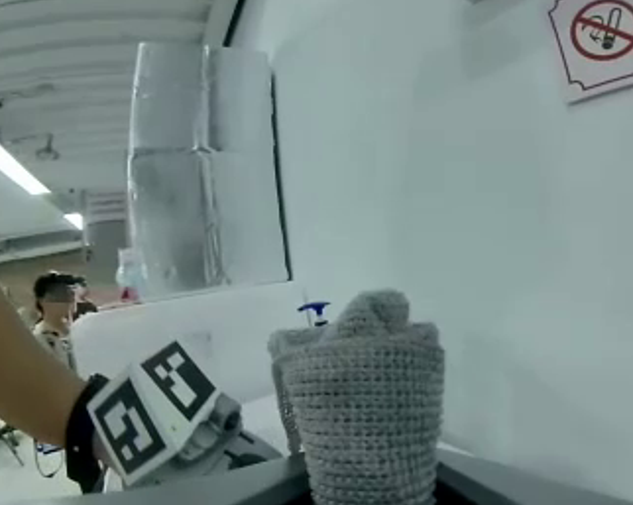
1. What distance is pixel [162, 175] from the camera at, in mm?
Depth: 688 mm.
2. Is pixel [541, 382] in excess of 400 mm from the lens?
No.
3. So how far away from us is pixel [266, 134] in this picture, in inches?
Pixel [266, 134] sits about 32 in away.
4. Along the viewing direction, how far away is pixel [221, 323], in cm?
The camera is 63 cm from pixel [221, 323].
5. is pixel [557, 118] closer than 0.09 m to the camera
No.
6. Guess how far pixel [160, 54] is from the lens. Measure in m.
That's 0.71 m.
